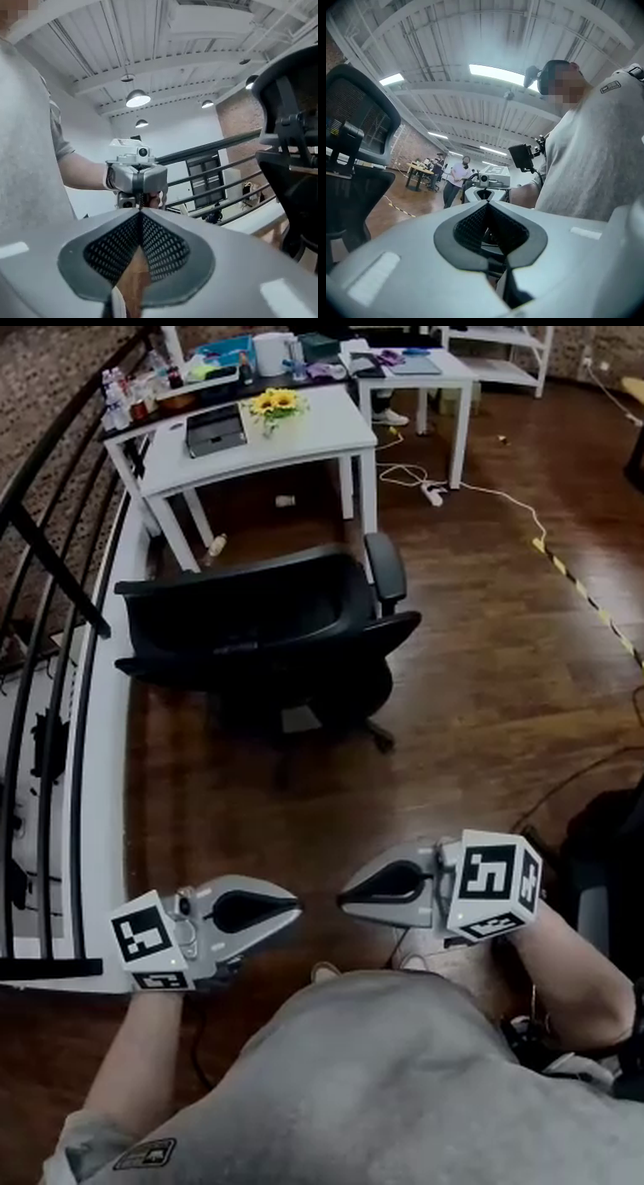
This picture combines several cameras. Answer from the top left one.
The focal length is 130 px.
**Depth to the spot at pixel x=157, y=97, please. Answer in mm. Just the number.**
4307

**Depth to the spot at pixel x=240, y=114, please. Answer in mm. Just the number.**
4879

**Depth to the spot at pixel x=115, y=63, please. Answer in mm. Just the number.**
2179

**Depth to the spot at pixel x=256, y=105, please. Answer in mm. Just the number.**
3914

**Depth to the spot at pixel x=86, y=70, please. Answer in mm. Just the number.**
2024

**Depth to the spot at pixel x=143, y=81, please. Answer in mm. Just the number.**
3307

